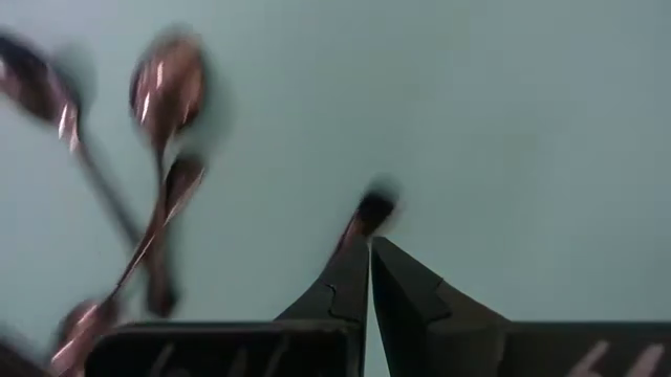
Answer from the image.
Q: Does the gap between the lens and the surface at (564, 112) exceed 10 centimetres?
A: Yes.
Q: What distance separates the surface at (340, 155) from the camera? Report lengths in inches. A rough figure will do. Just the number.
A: 7
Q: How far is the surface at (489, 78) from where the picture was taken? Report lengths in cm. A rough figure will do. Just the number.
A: 15
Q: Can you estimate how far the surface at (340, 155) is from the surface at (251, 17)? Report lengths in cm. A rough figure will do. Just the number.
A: 8
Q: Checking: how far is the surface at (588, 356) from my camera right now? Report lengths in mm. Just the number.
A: 36
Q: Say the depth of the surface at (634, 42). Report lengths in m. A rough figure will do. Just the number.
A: 0.14
